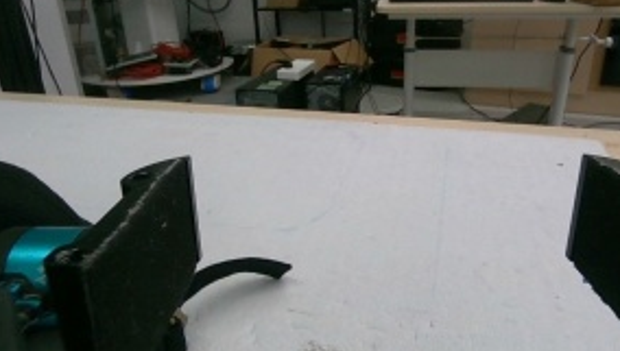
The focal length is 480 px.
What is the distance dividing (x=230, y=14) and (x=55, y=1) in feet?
5.104

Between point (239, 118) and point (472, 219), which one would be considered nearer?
point (472, 219)

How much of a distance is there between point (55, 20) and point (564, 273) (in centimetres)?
244.6

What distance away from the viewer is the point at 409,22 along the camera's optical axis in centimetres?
179.6

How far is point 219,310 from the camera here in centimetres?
22.7

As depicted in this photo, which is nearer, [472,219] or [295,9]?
[472,219]

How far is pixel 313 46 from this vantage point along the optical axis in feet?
9.405

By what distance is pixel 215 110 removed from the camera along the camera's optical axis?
52.1 centimetres

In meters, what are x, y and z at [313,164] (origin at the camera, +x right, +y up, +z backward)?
(0.003, 0.009, -0.375)

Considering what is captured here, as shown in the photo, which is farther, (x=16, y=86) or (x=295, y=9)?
(x=295, y=9)

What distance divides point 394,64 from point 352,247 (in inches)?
110.64

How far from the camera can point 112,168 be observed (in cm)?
38.6

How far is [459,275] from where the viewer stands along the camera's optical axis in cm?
23.9

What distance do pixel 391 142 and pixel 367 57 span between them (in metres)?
2.666

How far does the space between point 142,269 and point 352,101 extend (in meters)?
1.943

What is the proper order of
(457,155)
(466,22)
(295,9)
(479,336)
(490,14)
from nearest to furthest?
(479,336)
(457,155)
(490,14)
(466,22)
(295,9)

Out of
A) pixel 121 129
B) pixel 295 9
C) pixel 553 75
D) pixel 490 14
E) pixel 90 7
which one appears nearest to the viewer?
pixel 121 129

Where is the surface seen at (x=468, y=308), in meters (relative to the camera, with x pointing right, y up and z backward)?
(0.073, -0.061, -0.217)

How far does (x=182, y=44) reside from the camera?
3180 millimetres

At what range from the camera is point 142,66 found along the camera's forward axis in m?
2.927

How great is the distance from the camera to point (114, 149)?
1.398 ft

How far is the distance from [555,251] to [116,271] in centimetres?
24.5

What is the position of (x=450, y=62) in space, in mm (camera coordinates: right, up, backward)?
(556, 448, -1831)
